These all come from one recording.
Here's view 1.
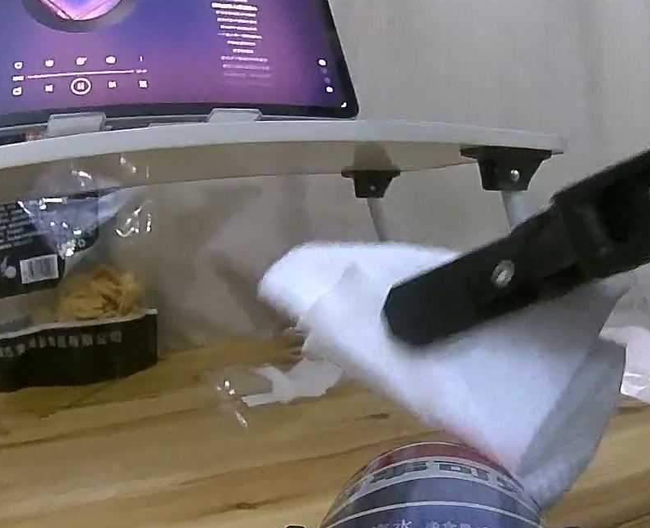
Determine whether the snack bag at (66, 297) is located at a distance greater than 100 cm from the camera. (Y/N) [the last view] N
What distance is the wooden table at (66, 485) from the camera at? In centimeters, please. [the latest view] 35.4 cm
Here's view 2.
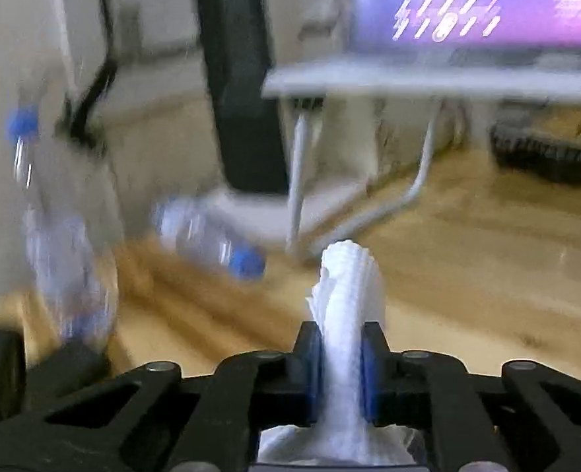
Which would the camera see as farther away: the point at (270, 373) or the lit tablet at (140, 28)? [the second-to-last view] The point at (270, 373)
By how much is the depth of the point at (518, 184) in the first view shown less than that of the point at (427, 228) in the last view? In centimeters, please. 23.3 cm
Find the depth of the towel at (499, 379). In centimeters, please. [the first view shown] 14.7 cm
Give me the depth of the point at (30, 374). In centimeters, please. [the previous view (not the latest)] 61.1 cm
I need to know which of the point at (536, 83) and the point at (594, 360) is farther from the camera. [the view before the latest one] The point at (536, 83)
